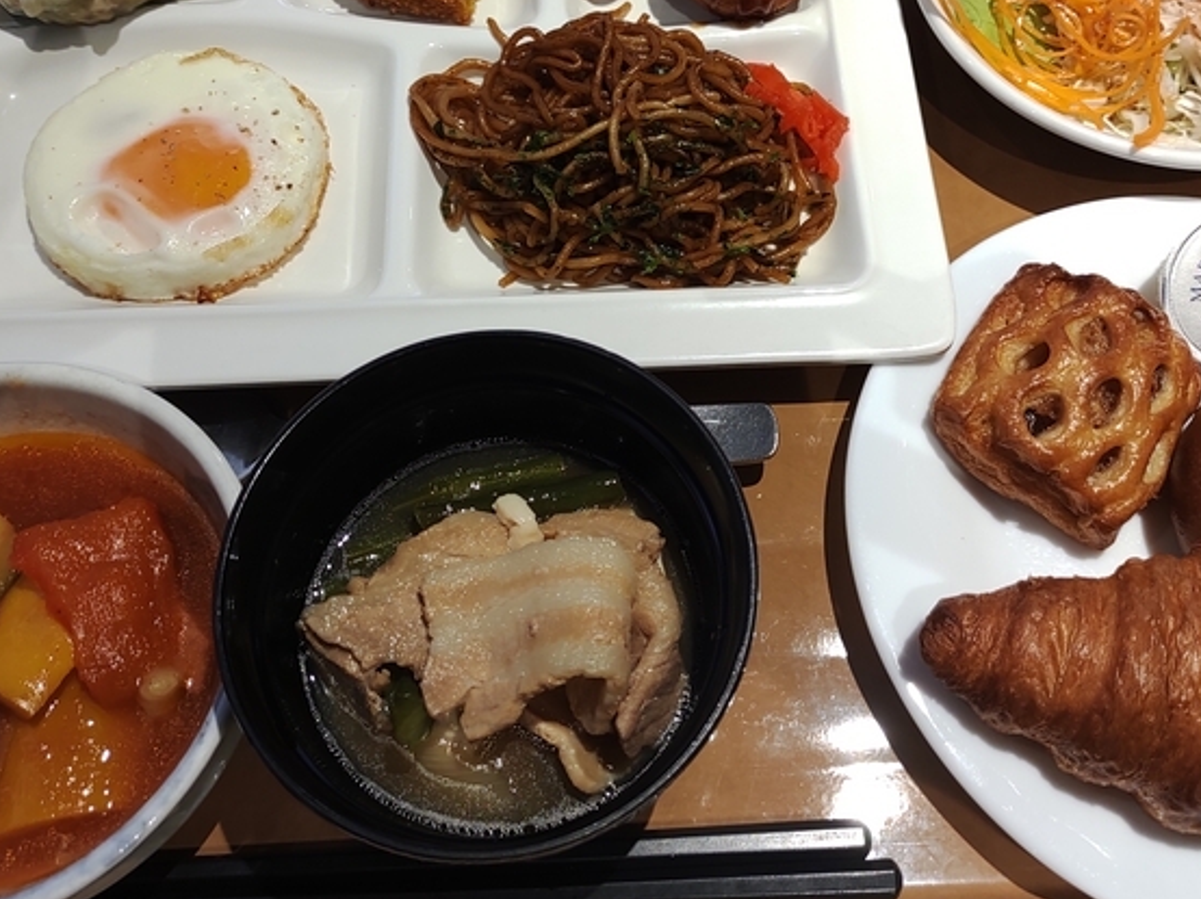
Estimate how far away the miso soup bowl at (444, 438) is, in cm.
30.7
